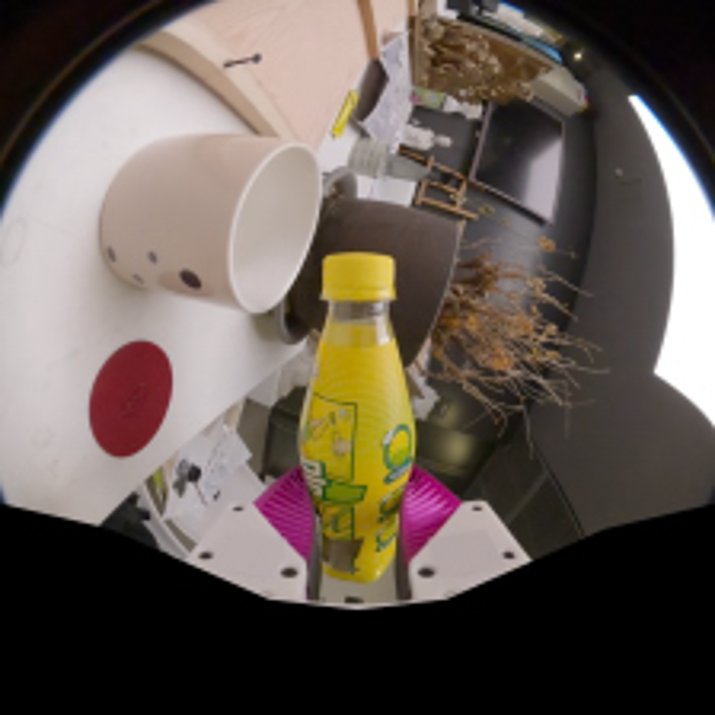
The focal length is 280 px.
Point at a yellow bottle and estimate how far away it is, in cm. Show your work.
Pixel: (355, 442)
Edges: (301, 418), (410, 418)
Apparent size = 410 - 301 = 109 px
True size ≈ 4.3 cm
Depth = focal length * true size / apparent size = 280 * 4.3 / 109 = 11.0 cm
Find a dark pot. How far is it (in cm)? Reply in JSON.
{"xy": [422, 247], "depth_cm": 28.9}
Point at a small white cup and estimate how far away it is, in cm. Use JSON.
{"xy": [225, 218], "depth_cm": 7.5}
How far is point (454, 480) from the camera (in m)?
3.23
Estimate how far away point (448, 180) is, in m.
0.71
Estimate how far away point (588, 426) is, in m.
1.58
